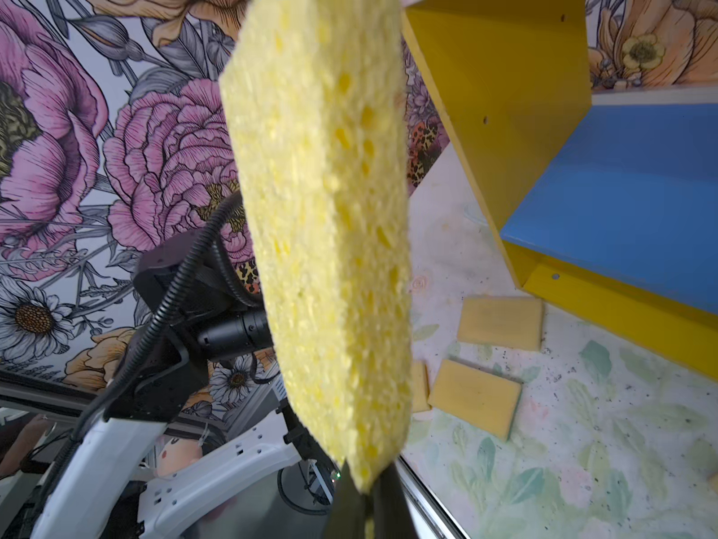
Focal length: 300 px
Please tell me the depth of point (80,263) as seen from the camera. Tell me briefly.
The camera sees point (80,263) at a depth of 50.2cm.

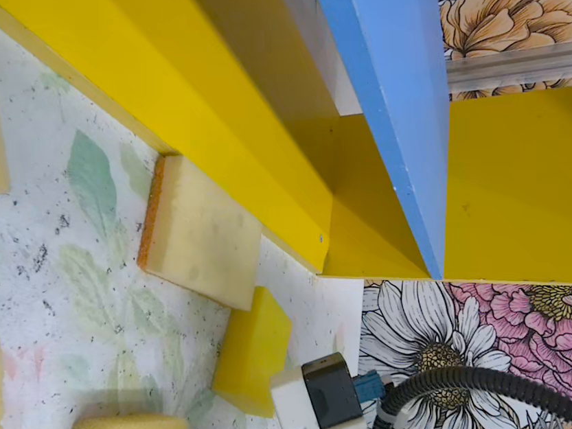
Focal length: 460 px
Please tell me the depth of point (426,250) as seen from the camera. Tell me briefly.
The camera sees point (426,250) at a depth of 42.0cm.

